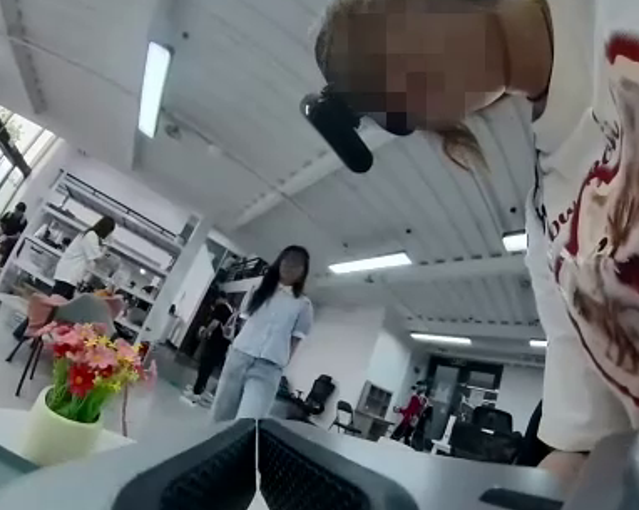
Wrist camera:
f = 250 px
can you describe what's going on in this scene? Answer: it's a tilted view of a big, bright indoor workspace with white walls, shelves, chairs and several people around. someone in a white top with a printed design leans in close to the camera, while a person with long dark hair in a light shirt and jeans stands further back. a pot of colorful flowers sits off to the left.
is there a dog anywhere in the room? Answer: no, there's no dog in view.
Which one is farther, camera-wise: the spot at pixel x=132, y=193 or the flower pot at x=79, y=408? Answer: spot at pixel x=132, y=193
From the camera's point of view, is the spot at pixel x=358, y=320 more than 10 m away? Answer: no
Give me the depth of the spot at pixel x=117, y=400. Report lengths in metres. Digits only. Answer: 1.53
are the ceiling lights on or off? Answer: the ceiling lights are on.
The spot at pixel x=122, y=119 closer than 6 m to the lens? Answer: yes
